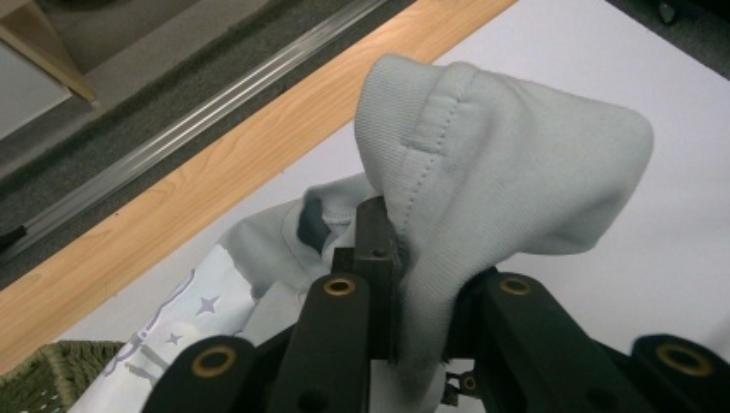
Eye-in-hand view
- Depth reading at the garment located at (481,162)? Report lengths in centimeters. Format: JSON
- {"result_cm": 8.1}
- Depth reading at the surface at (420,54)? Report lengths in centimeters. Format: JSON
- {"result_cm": 43.8}
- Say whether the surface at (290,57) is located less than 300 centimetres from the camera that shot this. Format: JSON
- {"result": true}
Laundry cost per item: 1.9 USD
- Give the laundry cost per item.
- 1.9 USD
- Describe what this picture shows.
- A black gripper holds up a fold of light grey-blue fabric from a garment over a white surface with a wooden edge, with part of a woven basket in the lower left corner.
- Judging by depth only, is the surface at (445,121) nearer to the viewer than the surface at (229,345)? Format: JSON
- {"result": false}
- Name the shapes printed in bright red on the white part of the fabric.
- The printed stars are greyish purple, not red.
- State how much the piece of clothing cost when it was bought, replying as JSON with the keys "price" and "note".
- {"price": null, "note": "The photo can't show what the clothing cost."}
